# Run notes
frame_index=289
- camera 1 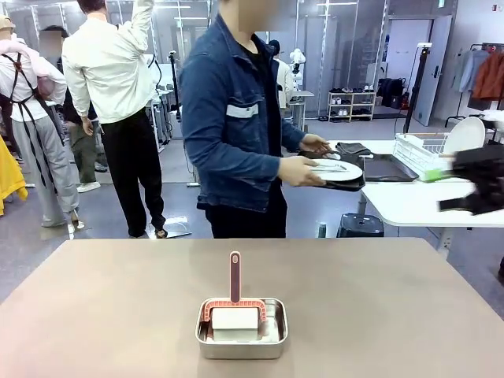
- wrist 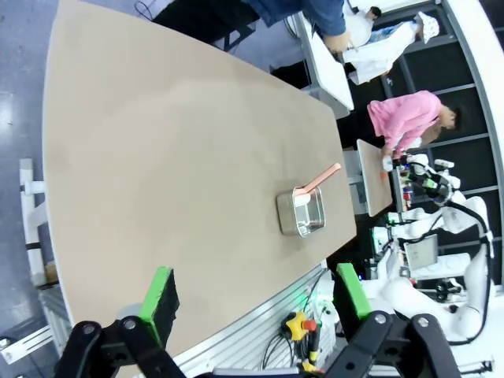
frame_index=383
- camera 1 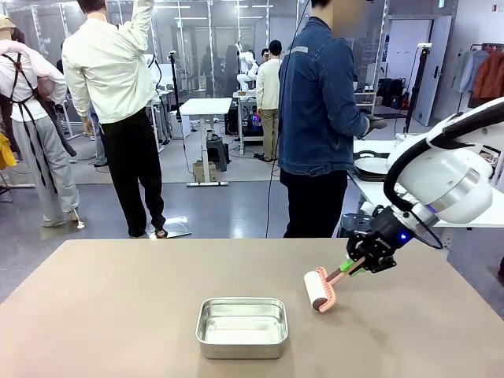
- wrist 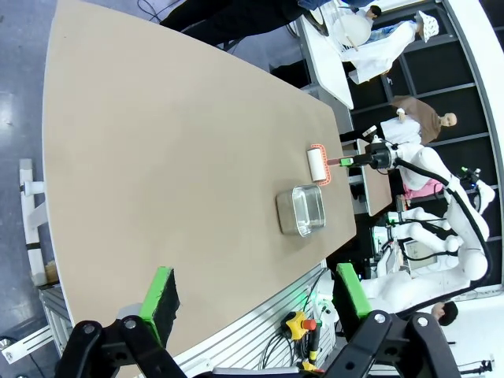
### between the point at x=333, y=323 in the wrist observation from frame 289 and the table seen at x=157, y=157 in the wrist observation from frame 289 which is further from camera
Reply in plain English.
Farther: the point at x=333, y=323 in the wrist observation from frame 289

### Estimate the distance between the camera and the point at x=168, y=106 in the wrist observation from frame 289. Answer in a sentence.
The point at x=168, y=106 in the wrist observation from frame 289 sits about 47.6 cm away.

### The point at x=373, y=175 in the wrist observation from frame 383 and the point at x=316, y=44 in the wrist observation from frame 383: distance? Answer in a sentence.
It comes to 131.4 cm.

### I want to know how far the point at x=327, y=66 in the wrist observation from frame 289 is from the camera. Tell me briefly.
147.6 cm.

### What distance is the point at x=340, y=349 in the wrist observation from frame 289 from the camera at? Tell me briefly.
Roughly 125.0 cm from the viewpoint.

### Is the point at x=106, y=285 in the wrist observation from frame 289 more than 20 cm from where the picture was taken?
yes

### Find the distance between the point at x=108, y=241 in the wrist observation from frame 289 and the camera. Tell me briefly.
About 35.2 cm from the camera.

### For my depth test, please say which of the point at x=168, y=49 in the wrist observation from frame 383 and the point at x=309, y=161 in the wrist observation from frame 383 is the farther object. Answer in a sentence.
The point at x=309, y=161 in the wrist observation from frame 383 is more distant.

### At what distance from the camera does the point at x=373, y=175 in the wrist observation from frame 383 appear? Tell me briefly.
231.0 cm from the camera.

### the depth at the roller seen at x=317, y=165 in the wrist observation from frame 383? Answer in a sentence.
It's roughly 90.2 cm from the lens.

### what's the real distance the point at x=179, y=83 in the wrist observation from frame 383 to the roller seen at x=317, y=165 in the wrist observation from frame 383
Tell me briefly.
Estimated: 54.1 cm.

